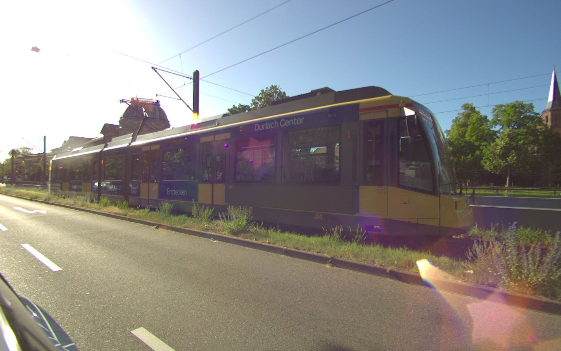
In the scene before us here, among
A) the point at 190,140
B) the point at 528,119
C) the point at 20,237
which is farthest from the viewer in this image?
the point at 528,119

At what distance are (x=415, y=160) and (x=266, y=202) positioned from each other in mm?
3894

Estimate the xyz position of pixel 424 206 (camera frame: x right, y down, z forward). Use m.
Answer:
(2.82, 0.60, 5.56)

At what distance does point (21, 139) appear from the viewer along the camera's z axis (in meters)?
38.1

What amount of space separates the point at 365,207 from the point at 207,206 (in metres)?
5.04

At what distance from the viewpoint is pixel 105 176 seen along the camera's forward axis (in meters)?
14.7

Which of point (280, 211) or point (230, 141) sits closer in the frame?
point (280, 211)

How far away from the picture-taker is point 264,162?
764cm

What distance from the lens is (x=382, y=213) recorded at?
577 centimetres

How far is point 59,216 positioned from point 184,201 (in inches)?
240

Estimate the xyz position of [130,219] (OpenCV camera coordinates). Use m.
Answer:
(-4.97, 1.48, 9.95)

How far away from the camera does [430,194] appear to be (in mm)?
5872

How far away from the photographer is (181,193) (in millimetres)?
10053

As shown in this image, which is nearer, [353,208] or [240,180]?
[353,208]

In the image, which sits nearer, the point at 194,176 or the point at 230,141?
the point at 230,141

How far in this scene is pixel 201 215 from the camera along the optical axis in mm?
8959

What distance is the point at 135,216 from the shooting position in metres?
10.3

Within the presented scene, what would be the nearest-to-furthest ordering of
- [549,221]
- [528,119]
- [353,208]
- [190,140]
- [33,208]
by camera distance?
1. [353,208]
2. [549,221]
3. [190,140]
4. [33,208]
5. [528,119]

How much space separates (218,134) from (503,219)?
7867mm

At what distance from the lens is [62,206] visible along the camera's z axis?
15.5 meters

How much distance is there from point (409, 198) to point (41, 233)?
31.3 ft

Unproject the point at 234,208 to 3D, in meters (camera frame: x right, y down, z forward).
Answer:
(-1.20, 0.95, 8.31)

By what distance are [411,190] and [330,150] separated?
5.95 feet
